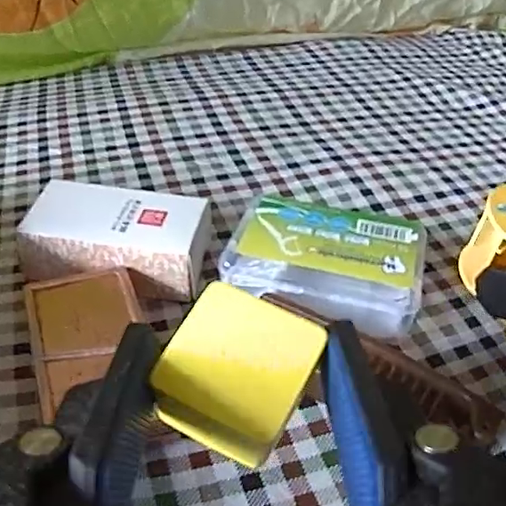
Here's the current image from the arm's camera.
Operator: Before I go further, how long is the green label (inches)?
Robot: 2.7 in.
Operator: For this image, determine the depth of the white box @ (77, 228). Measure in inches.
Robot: 8.4 in.
